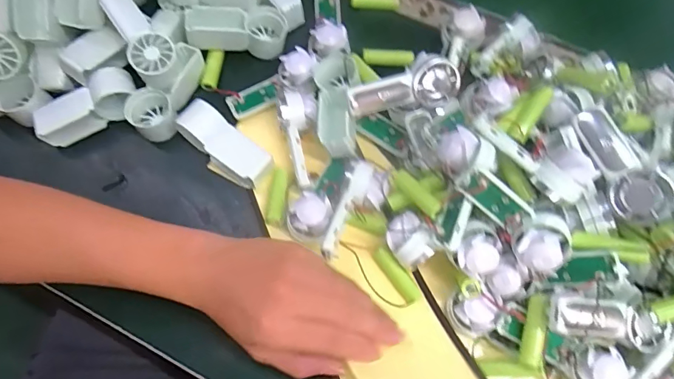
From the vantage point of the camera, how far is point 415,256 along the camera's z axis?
13.55 inches

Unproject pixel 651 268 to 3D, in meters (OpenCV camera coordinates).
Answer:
(0.235, 0.059, 0.329)

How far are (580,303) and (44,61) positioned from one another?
0.488 m

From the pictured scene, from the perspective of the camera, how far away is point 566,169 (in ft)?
1.034

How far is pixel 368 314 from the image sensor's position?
12.10 inches

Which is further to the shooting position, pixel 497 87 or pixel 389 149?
pixel 389 149

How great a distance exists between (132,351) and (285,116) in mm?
331

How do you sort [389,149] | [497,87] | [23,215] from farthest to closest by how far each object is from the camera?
1. [389,149]
2. [497,87]
3. [23,215]

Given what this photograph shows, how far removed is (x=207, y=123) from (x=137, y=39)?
0.092 meters

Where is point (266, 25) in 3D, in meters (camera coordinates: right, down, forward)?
(-0.072, -0.167, 0.449)

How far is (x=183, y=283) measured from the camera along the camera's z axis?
0.304 m

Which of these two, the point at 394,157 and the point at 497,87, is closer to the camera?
the point at 497,87

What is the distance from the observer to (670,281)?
338 millimetres

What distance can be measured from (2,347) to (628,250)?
1.301m

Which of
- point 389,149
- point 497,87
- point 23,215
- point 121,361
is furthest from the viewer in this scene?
point 121,361

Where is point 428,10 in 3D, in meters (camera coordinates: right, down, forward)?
(0.100, -0.196, 0.481)

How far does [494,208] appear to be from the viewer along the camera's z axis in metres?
0.324

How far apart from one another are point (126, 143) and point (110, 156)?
1.9 cm

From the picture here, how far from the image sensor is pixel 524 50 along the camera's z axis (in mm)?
432

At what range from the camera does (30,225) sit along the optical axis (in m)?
0.300

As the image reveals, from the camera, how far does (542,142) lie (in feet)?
1.157

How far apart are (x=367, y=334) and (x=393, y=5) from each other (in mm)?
336
